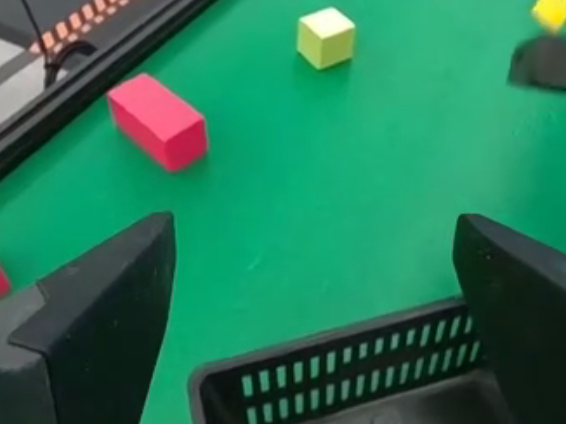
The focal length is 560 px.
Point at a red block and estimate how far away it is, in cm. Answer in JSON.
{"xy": [158, 119], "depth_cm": 34.2}
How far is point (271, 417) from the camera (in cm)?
23.5
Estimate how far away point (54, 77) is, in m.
1.361
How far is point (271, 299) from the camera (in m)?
0.290
